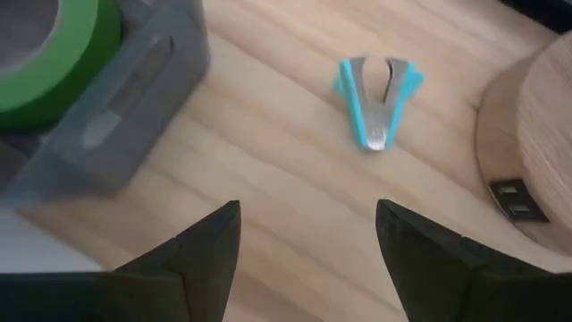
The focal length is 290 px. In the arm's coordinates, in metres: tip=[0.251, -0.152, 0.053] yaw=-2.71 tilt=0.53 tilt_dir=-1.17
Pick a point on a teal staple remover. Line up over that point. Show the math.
Teal staple remover: at (376, 115)
Going straight down, the gripper lands at: (299, 212)
Error right in the image: about 0.046 m
Error up in the image: about 0.057 m
Image right, in the arm's axes = (cos(yaw), sin(yaw)) = (cos(-2.71), sin(-2.71)) = (-0.908, -0.418)
Image up, in the arm's axes = (-sin(yaw), cos(yaw)) = (0.418, -0.908)
Move = error right * image right + error up * image up = 0.046 * (-0.908, -0.418) + 0.057 * (0.418, -0.908) = (-0.018, -0.071) m
Goal = tip + move = (0.251, -0.152) + (-0.018, -0.071) = (0.233, -0.223) m
Distance to move = sqrt((-0.018)^2 + (-0.071)^2) = 0.073 m
Lined up to begin with (within 0.02 m)? 0.073 >= 0.02, so no
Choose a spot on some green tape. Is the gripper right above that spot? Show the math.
Green tape: at (42, 88)
Going straight down, the gripper lands at: (299, 212)
Error right in the image: about -0.139 m
Error up in the image: about 0.064 m
Image right, in the arm's axes = (cos(yaw), sin(yaw)) = (cos(-2.71), sin(-2.71)) = (-0.908, -0.418)
Image up, in the arm's axes = (-sin(yaw), cos(yaw)) = (0.418, -0.908)
Move = error right * image right + error up * image up = -0.139 * (-0.908, -0.418) + 0.064 * (0.418, -0.908) = (0.153, 0.000) m
Goal = tip + move = (0.251, -0.152) + (0.153, 0.000) = (0.404, -0.152) m
Distance to move = sqrt(0.153^2 + 0.000^2) = 0.153 m
Lined up (within 0.02 m)? 0.153 >= 0.02, so no
